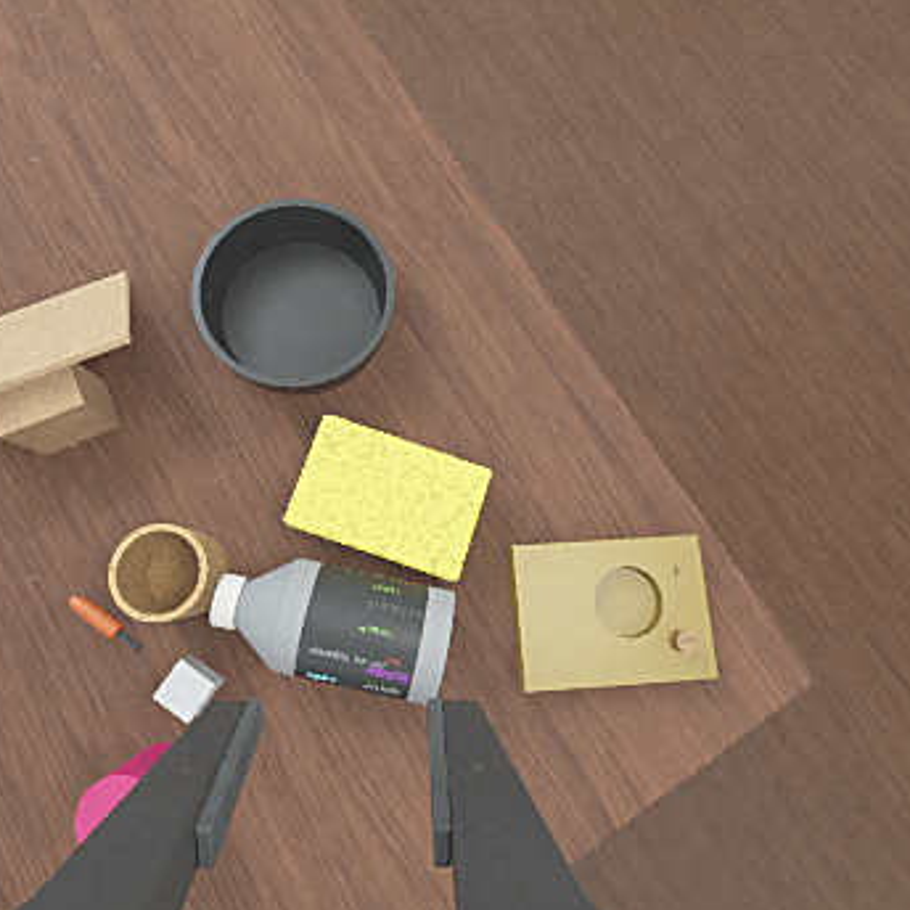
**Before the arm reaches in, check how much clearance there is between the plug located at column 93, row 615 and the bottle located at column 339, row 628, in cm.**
5.4

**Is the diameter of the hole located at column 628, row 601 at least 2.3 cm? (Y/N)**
Y

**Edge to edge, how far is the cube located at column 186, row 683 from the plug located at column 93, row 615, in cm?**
2.6

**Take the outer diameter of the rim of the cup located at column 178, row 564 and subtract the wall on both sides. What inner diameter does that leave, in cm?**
4.6

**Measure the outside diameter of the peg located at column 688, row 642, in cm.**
1.4

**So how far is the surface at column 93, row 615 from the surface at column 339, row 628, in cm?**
16.1

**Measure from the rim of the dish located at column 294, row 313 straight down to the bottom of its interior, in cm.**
4.1

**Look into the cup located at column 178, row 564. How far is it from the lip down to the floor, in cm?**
5.5

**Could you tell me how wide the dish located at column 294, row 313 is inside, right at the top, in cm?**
11.7

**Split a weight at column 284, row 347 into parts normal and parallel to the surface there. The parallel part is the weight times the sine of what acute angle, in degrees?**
0

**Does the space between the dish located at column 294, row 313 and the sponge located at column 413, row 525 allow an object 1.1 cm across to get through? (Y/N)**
Y

